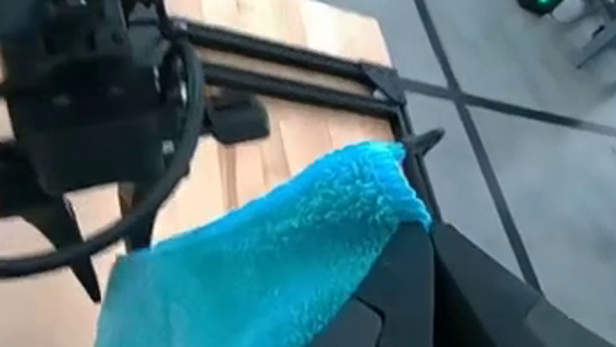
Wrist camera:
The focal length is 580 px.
1 m: is pixel column 478, row 223 farther than that from the camera?
Answer: yes
Camera distance of pixel column 539, row 248 (m)? Roughly is fine.
Answer: approximately 2.2 m
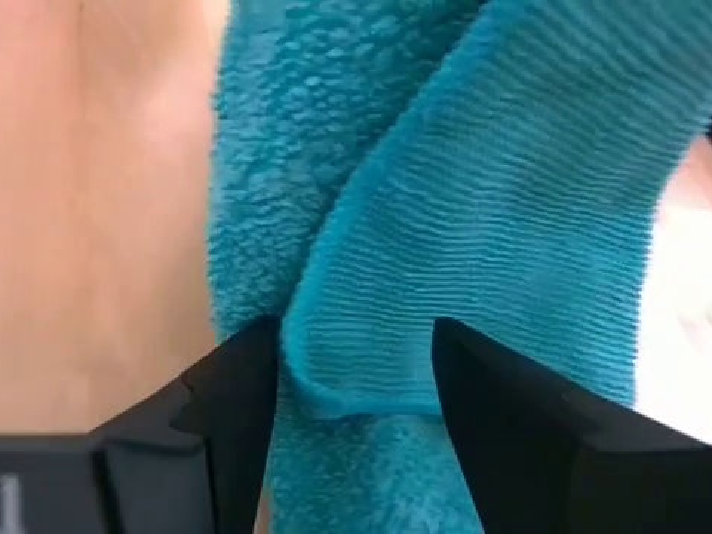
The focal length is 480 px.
0.09 m: is pixel column 556, row 267 farther than that from the camera?
Answer: yes
Camera distance of pixel column 263, row 190 (m)? Roughly is fine.
Answer: approximately 0.1 m
